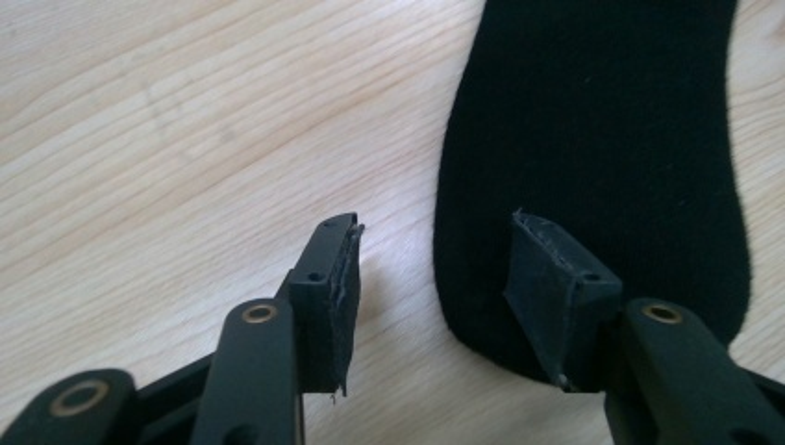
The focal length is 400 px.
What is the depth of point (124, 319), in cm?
12.1
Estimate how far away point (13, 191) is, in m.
0.140
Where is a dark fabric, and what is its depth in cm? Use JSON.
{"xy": [587, 143], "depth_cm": 11.5}
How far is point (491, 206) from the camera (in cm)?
10.8
